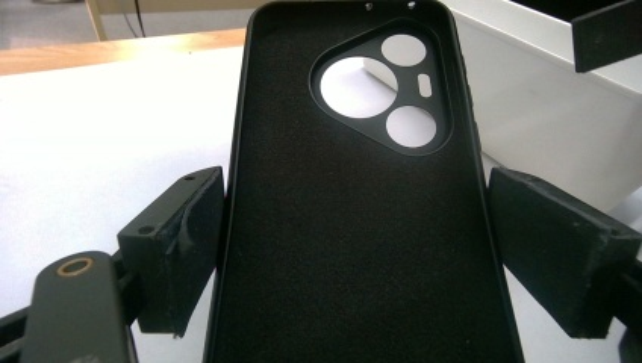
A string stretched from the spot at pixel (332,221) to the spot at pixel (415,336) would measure 0.034 meters.
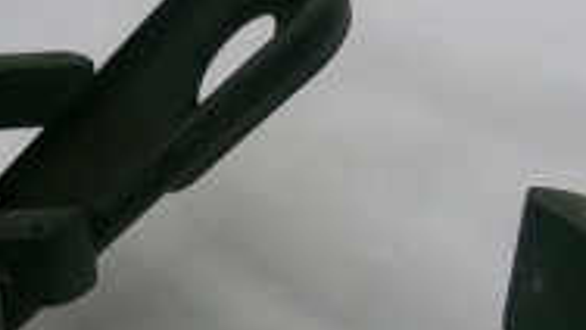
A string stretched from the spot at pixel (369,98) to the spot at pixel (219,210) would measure 0.083 meters.
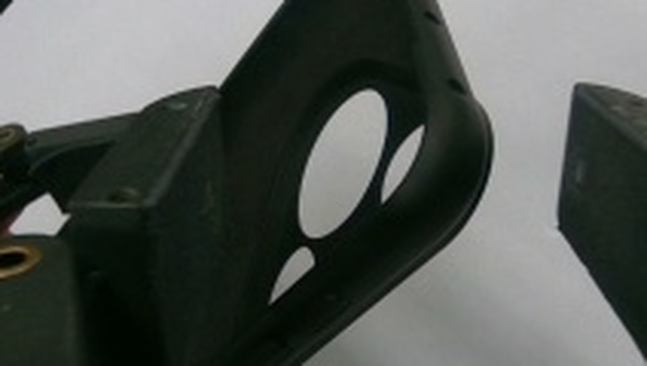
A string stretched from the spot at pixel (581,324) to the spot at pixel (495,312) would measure 0.025 meters.
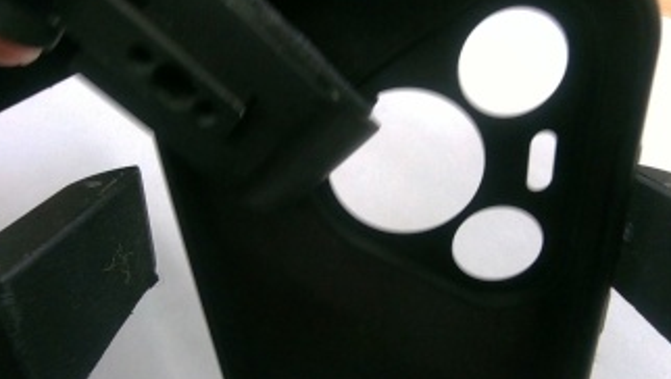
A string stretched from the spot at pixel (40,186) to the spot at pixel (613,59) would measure 0.340 meters.
